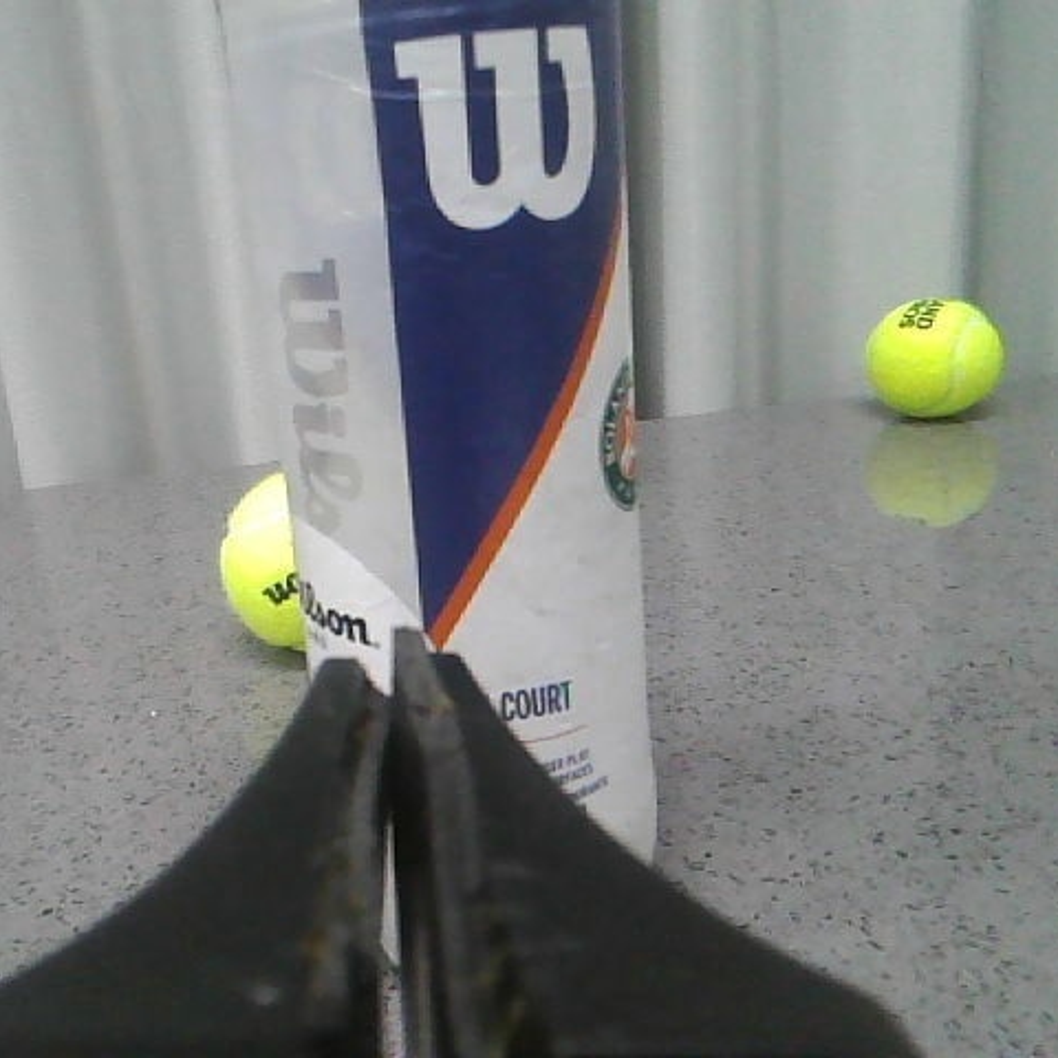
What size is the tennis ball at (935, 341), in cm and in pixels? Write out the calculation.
Actual span: about 6.4 cm
Endpoints: (935, 298), (935, 417)
Span in the image = 417 - 298 = 119 px
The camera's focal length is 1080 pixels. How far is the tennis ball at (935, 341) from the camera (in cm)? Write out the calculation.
Depth = focal length * actual span / span in the image = 1080 * 6.4 / 119 = 58.1 cm
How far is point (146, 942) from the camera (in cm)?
6.5
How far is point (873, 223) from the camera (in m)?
0.662
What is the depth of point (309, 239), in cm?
19.0
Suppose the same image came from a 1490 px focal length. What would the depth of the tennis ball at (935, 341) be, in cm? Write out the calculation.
Depth = focal length * actual span / span in the image = 1490 * 6.4 / 119 = 80.1 cm
